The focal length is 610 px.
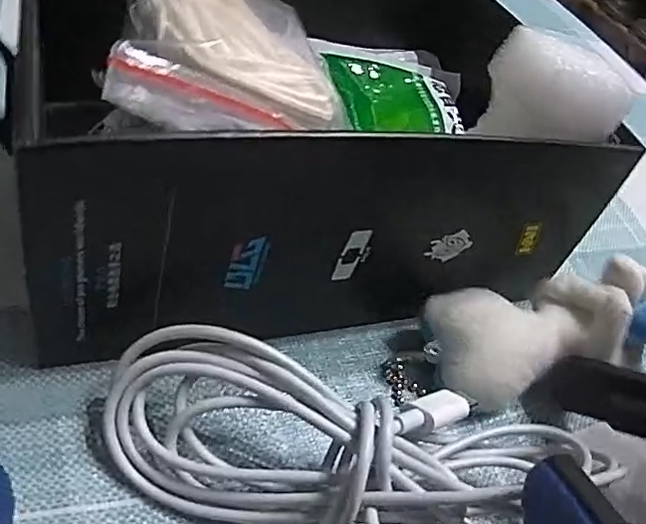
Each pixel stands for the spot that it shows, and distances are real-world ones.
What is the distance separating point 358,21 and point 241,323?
0.14 metres

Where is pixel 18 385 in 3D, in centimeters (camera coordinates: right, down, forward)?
(-7.7, 3.1, 14.0)

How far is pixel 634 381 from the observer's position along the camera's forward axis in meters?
0.16

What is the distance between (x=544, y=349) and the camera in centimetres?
17.7

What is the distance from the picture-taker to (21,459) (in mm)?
128

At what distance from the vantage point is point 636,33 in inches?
52.65

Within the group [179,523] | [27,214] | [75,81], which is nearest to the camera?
[27,214]

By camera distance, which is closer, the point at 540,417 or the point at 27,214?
the point at 27,214

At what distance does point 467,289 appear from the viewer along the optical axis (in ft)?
0.60

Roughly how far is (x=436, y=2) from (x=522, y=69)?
0.11 metres

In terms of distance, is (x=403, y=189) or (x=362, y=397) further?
(x=362, y=397)

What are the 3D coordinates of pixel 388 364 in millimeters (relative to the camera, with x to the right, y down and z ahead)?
(20, 31, 181)

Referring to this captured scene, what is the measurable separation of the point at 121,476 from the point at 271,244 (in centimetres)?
6.6

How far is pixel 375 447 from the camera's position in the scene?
12.5cm

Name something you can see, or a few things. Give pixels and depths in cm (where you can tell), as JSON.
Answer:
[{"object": "bagged rope coil", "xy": [220, 49]}, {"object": "green packet", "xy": [390, 94], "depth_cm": 21.3}, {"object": "coiled white cable", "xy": [325, 429]}, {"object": "toy", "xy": [525, 328], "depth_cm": 17.6}, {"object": "box", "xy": [296, 240], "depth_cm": 14.3}]

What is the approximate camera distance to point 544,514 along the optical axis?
0.320ft

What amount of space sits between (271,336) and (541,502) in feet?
0.31

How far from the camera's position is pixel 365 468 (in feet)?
0.40
